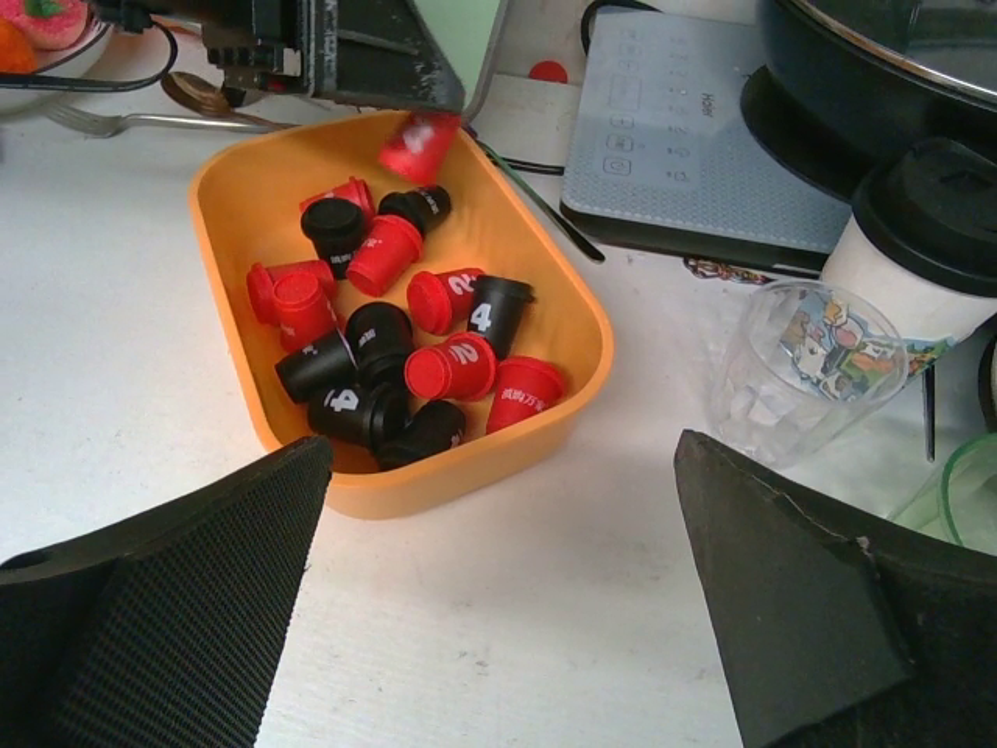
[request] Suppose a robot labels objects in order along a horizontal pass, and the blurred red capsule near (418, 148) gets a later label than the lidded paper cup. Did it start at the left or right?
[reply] right
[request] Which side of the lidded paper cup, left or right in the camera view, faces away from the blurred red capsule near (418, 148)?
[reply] right
